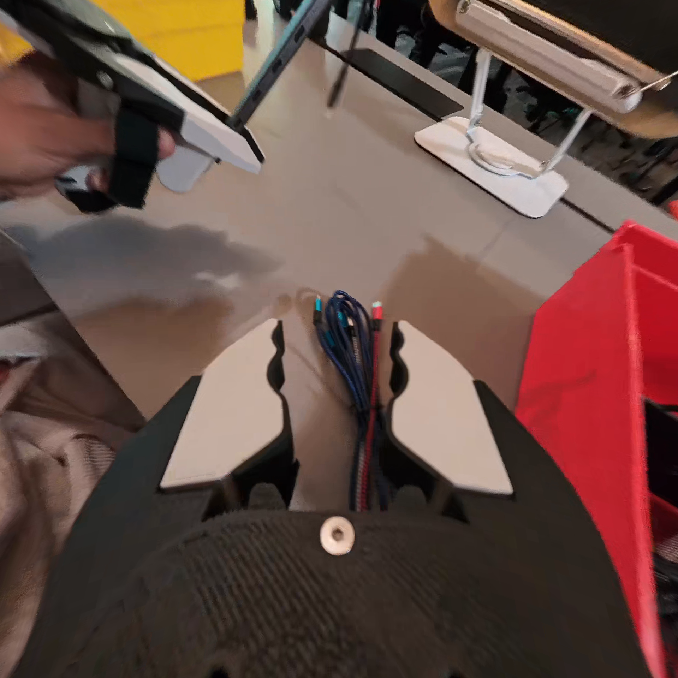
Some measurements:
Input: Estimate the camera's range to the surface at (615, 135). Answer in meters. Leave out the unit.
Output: 2.787
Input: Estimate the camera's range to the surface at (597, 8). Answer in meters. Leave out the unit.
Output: 0.263
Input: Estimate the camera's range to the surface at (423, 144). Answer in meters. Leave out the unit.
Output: 0.428
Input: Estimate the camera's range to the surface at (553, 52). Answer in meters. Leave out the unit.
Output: 0.279
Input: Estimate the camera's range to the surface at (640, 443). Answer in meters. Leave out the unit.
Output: 0.123
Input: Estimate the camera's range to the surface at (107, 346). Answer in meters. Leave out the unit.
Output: 0.198
